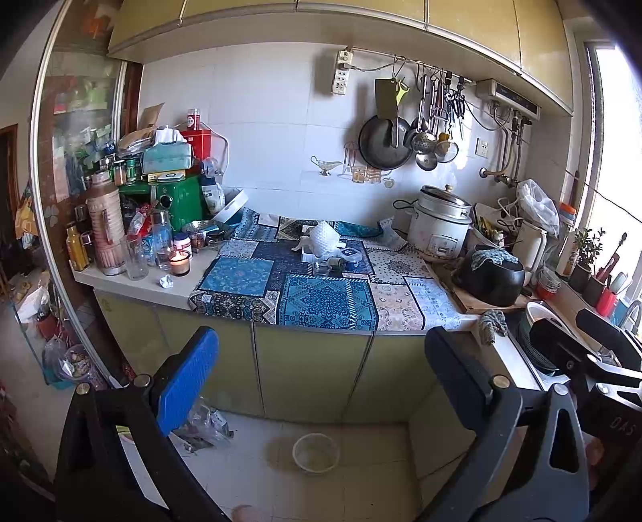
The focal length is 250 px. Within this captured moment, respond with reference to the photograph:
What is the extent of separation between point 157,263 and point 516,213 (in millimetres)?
1382

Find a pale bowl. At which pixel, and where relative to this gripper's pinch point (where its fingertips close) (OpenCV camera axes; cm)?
[316,453], offset (-2.2, 75.0, 65.7)

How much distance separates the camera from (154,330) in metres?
0.632

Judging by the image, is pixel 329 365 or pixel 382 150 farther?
pixel 382 150

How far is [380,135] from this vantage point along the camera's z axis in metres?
0.800

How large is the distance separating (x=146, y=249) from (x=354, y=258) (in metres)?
0.640

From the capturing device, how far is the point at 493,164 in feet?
2.935

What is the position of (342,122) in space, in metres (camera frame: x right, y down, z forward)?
(0.075, -0.526, 0.848)

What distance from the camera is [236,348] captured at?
2.194 ft

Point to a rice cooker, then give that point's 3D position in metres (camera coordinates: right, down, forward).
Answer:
(439, 229), at (0.411, -0.109, 0.801)

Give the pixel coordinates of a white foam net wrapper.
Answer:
(321, 240)

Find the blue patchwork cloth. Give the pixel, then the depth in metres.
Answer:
[321,301], 0.621 metres

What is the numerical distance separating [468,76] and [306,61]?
2.166 feet

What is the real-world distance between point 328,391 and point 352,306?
1.229 ft

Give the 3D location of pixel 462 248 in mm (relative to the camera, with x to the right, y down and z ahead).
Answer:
(584, -47, 917)

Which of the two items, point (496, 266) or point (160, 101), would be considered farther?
point (160, 101)

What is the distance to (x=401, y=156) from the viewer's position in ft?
2.827

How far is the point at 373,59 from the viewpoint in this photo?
696mm

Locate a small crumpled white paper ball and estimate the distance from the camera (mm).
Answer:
[165,282], 571 mm

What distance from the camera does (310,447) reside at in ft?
2.633

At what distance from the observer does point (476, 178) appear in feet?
3.064

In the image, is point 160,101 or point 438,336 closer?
point 438,336

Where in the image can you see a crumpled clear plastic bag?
(204,425)
